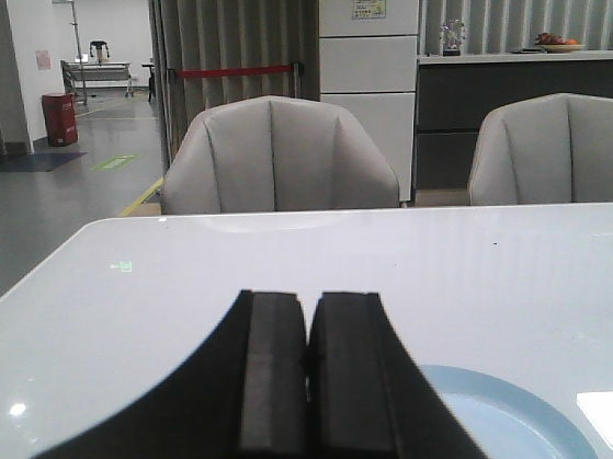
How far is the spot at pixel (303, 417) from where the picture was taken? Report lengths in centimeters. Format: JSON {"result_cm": 8.0}
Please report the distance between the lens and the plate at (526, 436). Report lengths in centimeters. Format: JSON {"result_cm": 38.9}
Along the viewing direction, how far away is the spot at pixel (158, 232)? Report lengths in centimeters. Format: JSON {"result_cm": 83.9}
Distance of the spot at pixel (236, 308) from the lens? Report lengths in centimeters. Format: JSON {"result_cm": 10.7}
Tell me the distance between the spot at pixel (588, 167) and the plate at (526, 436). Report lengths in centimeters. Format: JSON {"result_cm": 83.4}
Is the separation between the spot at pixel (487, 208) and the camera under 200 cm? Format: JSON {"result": true}
